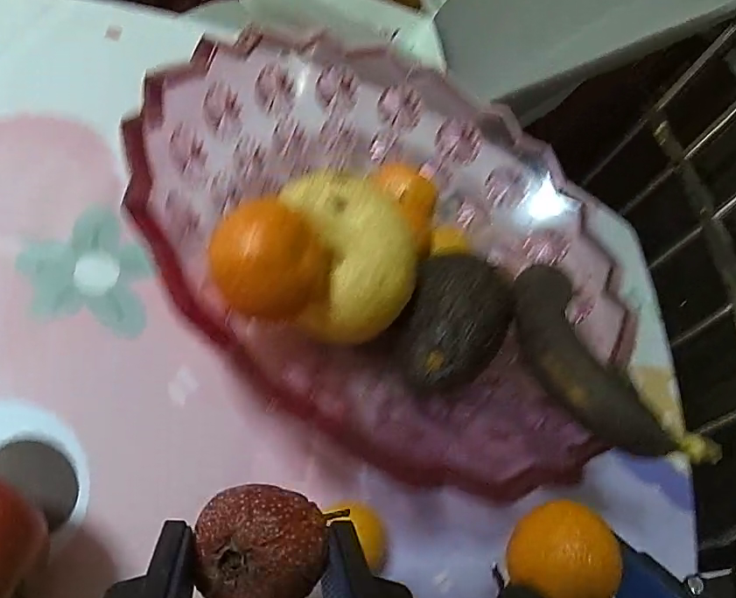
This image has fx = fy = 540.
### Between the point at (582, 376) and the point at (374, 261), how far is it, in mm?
I'd say 98 millimeters.

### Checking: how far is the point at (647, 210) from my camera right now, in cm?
It's roughly 68.2 centimeters from the lens.

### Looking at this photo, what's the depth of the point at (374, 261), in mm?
Its depth is about 213 millimeters.

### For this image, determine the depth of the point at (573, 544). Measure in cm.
Somewhere near 13.5 centimeters.

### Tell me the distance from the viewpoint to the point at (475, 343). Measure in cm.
I'd estimate 23.7 centimeters.

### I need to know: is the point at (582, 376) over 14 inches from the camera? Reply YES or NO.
NO

